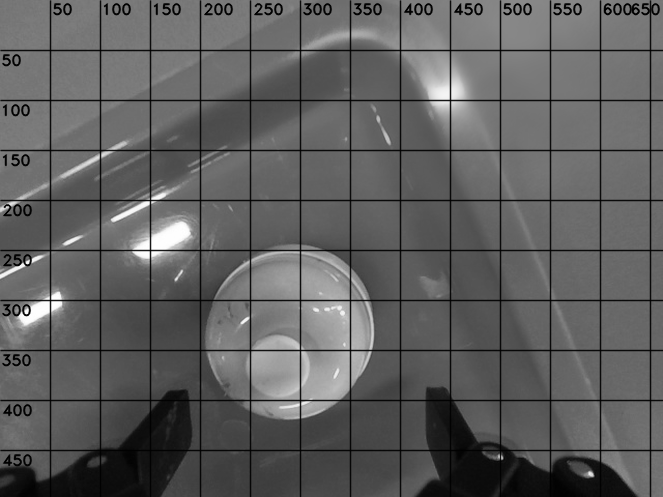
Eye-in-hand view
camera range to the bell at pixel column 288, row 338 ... 13 centimetres
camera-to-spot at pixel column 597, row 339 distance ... 16 centimetres
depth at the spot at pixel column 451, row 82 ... 12 centimetres
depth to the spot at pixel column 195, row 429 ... 18 centimetres
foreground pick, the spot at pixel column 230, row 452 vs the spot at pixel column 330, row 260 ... the spot at pixel column 330, row 260
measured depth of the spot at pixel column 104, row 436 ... 18 centimetres
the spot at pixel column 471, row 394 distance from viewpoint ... 17 centimetres
